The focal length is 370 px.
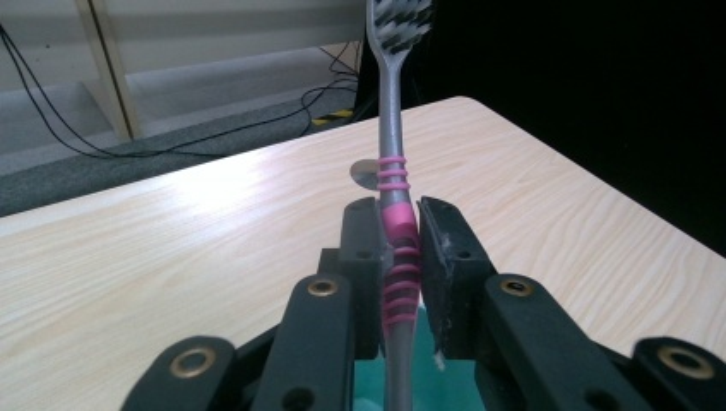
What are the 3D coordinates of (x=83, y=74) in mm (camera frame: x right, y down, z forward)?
(-880, -413, 1157)

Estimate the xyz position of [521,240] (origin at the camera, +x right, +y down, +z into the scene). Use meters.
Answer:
(0.146, 0.032, 0.344)

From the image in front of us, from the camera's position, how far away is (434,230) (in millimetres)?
90

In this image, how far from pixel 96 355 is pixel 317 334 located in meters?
0.22

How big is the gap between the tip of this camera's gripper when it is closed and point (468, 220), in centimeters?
25.5

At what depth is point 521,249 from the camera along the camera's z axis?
33.5 centimetres

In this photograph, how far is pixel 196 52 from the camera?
1339mm

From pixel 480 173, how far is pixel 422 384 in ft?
0.92

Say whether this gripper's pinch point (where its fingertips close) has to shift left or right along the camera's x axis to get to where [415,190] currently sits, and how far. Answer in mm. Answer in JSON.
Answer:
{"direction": "right", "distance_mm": 42}

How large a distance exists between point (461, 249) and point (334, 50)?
2.30 m

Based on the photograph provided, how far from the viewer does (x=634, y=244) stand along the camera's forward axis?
36.8 cm

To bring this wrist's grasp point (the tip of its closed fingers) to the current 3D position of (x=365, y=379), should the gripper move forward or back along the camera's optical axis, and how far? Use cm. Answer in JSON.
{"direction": "forward", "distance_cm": 8.9}

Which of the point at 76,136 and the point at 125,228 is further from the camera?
the point at 76,136

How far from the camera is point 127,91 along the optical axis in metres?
1.28

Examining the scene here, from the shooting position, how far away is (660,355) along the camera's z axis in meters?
0.06

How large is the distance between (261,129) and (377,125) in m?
1.24

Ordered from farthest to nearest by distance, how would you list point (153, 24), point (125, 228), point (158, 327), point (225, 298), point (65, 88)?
point (65, 88) > point (153, 24) > point (125, 228) > point (225, 298) > point (158, 327)

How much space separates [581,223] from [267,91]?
1689 millimetres

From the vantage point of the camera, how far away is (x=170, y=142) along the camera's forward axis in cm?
141.6

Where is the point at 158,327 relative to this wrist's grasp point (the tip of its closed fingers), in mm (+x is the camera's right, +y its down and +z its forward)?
(-137, 69, 117)

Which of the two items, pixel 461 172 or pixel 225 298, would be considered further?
pixel 461 172

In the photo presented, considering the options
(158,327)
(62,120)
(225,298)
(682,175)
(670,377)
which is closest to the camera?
(670,377)

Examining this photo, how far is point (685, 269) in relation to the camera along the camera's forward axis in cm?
35.3

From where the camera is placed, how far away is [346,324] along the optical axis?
0.06 m

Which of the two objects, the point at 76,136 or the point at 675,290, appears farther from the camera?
the point at 76,136

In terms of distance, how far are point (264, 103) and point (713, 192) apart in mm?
1592

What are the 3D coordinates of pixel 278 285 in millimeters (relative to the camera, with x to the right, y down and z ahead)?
(-61, 57, 267)
